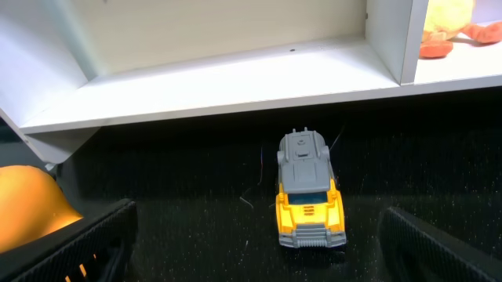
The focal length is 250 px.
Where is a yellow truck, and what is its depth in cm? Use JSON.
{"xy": [310, 199], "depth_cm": 21.2}
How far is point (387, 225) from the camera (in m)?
0.094
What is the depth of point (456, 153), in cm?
29.1
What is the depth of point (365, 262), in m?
0.215
